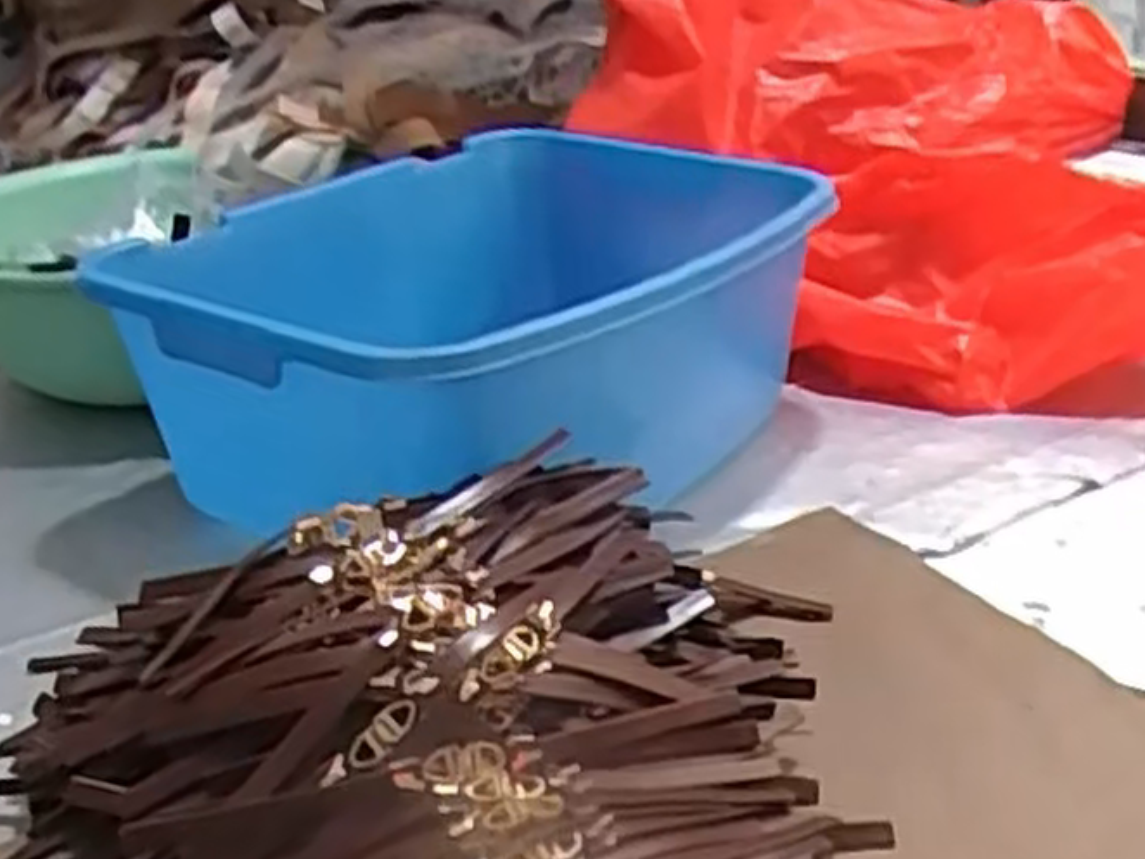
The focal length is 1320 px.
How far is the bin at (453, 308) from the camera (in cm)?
74.6
